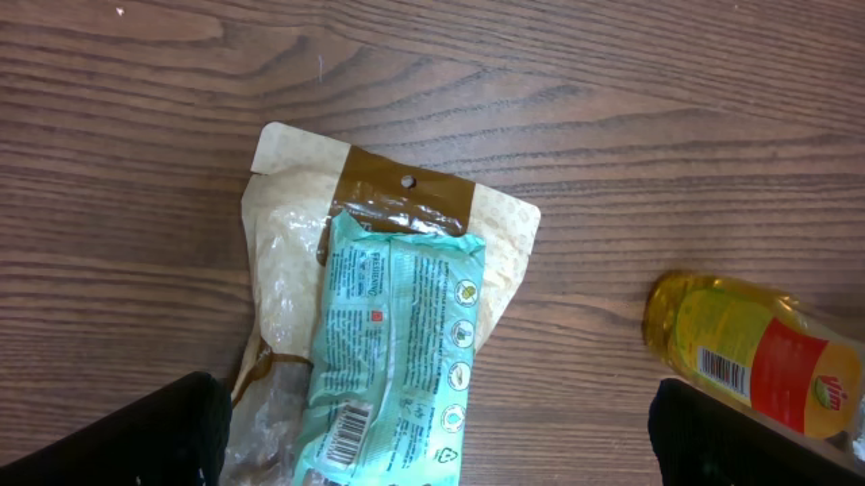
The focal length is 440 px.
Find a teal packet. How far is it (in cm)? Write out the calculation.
Pixel: (380, 438)
Edge pixels: (312, 348), (470, 366)
Span in the image = √((470 - 312)² + (366 - 348)²) = 159 px
Actual span ≈ 7.3 cm
Distance = focal length · actual span / span in the image = 440 · 7.3 / 159 = 20.2 cm
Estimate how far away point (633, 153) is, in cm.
25.5
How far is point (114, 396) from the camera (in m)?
0.226
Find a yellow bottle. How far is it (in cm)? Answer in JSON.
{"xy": [749, 344], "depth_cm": 21.4}
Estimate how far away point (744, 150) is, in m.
0.268
